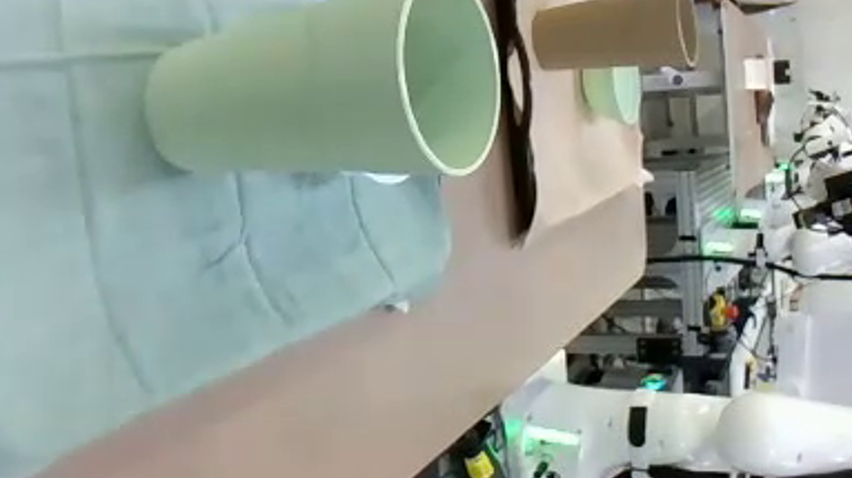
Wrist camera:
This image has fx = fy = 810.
Does the pale green cup near [374, 78] fit in 0.1 meters of space side to side?
=> yes
Please tell me the depth of the pale green cup near [374, 78] as seen from the camera. Measure in m.
=> about 0.295 meters
